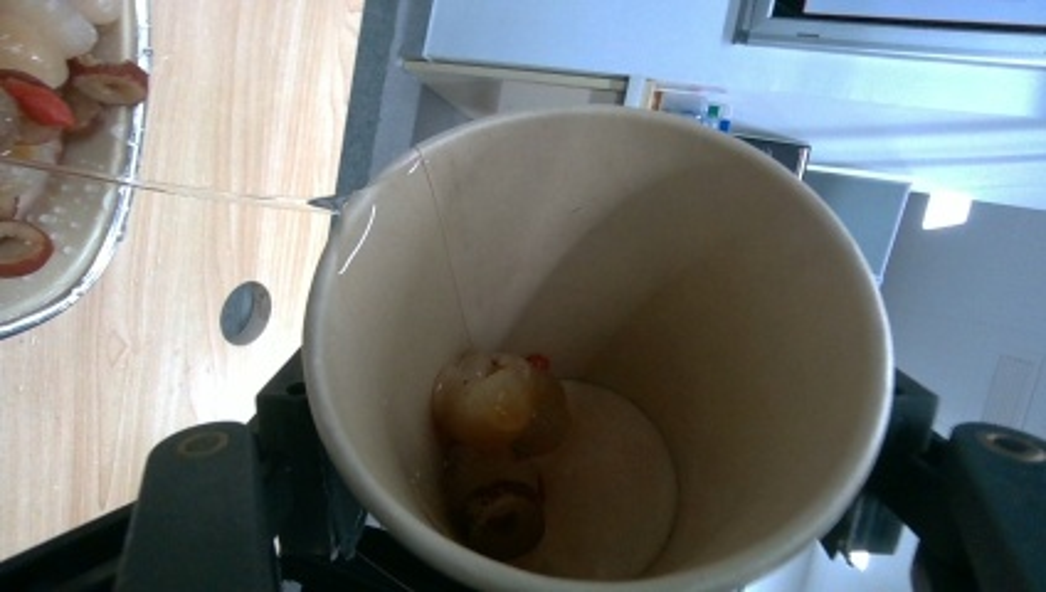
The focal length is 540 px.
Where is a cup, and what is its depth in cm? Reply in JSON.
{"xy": [691, 260], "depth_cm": 10.4}
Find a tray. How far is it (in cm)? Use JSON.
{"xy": [75, 277], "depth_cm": 16.1}
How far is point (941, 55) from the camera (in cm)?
114.5
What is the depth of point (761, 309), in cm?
9.1
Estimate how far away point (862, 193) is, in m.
1.770
